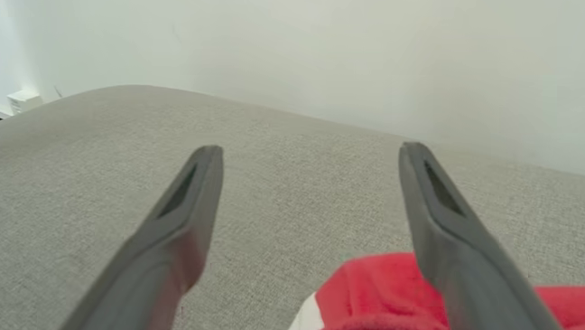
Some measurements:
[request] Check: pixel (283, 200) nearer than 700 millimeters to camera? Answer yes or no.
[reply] yes
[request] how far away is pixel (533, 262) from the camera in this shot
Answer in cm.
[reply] around 22.6 centimeters
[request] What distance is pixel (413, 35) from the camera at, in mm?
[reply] around 522 millimeters
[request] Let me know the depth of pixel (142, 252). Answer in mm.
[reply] around 82 millimeters
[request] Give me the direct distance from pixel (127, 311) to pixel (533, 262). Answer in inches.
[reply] around 8.6 inches
